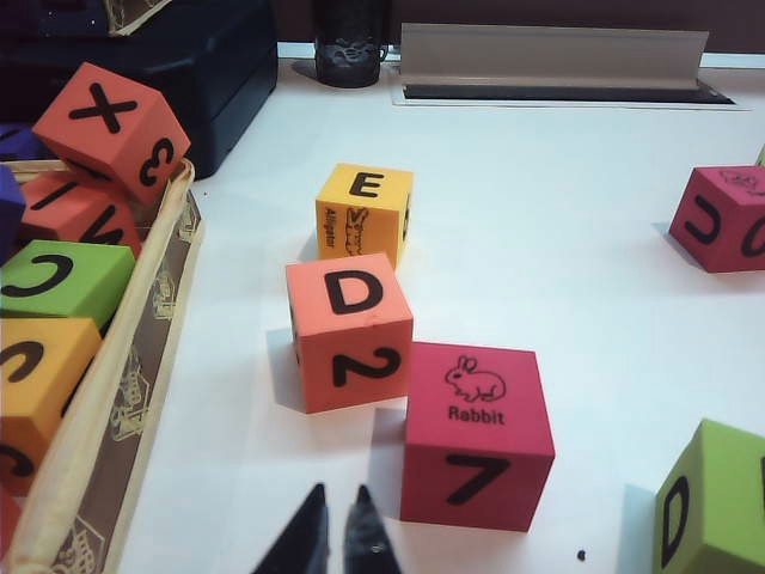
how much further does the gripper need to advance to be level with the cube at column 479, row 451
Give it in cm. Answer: 7.0 centimetres.
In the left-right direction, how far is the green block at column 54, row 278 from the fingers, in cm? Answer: 14.2 centimetres left.
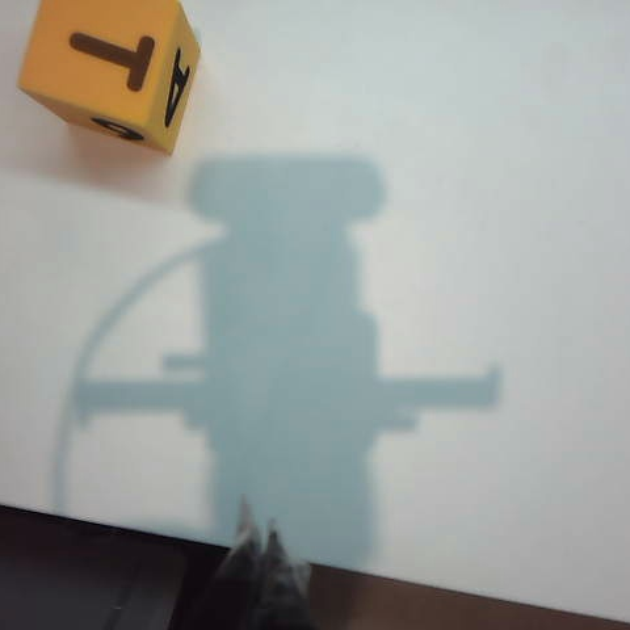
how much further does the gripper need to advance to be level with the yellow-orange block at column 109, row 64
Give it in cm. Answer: 18.0 centimetres.
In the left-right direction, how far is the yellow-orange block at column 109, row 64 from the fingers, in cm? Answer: 7.4 centimetres left.
